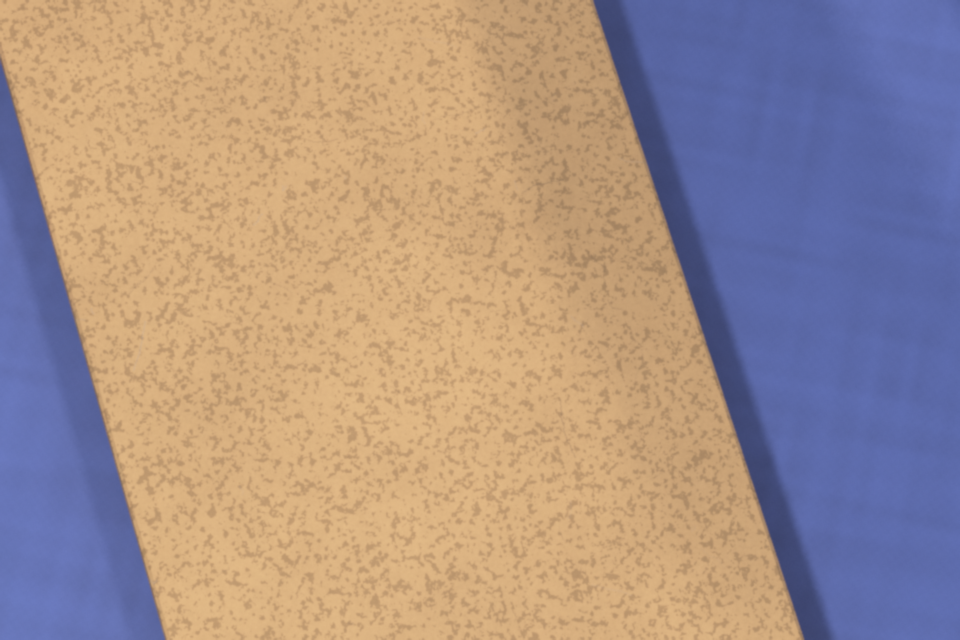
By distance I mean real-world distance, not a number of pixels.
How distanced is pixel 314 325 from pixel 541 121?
6.8cm

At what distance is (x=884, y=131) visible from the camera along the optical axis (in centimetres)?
84.5

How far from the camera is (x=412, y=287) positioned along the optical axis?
2.646 feet

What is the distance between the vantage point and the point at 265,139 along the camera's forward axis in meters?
0.814

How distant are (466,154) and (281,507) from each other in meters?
0.089

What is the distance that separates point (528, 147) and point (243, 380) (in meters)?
0.082

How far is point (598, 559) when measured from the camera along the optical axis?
79.1 cm

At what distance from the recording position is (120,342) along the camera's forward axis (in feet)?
2.625

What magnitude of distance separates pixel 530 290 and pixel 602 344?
2.0cm

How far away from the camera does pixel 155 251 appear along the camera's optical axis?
0.806 m

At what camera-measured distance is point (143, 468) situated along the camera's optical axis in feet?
2.601

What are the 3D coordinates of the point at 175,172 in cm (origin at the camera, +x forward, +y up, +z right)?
(81.1, 3.2, -6.6)

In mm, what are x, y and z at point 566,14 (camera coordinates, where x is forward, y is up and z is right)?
(825, 68, 19)

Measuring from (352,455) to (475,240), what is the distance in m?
0.055

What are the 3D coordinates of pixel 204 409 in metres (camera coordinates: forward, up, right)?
(0.797, -0.019, -0.059)

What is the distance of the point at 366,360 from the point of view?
801mm

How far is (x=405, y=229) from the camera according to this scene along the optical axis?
2.657 ft

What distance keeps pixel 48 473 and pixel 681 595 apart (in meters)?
0.142
